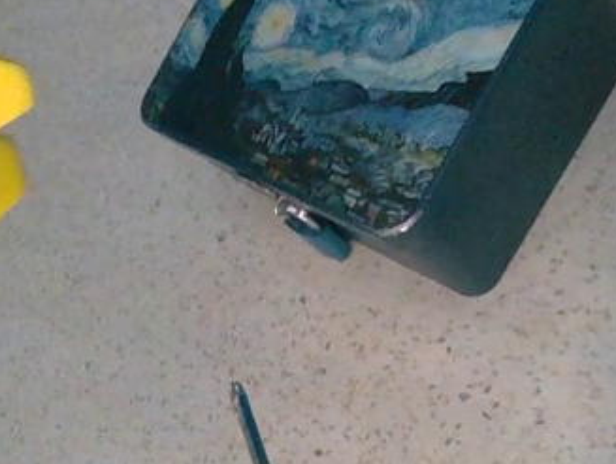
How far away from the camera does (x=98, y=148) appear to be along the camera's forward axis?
505 mm

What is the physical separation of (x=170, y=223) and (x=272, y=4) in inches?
6.06

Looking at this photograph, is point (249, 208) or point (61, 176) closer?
point (249, 208)

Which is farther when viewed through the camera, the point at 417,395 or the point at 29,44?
the point at 29,44

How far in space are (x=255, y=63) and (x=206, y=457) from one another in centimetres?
18.5

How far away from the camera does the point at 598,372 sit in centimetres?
26.2

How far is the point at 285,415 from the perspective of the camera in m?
0.33

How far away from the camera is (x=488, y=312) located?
0.969ft

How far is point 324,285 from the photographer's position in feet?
1.14

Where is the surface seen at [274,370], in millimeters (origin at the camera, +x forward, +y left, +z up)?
(347, 16, -66)

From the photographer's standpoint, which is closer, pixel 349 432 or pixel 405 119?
pixel 405 119

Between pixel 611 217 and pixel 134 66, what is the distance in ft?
1.14

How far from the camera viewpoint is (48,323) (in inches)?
18.38

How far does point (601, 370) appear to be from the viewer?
261 millimetres

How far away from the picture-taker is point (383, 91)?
271 millimetres

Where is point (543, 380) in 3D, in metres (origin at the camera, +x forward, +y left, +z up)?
(0.272, -0.088, -0.055)

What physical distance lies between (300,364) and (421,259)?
0.320 feet

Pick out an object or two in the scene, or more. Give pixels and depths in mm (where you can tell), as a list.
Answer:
- padlock (315,227)
- box (390,34): 279 mm
